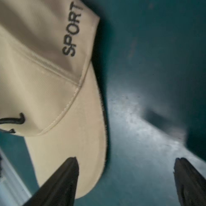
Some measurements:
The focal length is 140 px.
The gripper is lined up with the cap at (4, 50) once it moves 10.5 centimeters to the left and 6.0 centimeters up.
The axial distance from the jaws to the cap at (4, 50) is 5.8 centimeters.
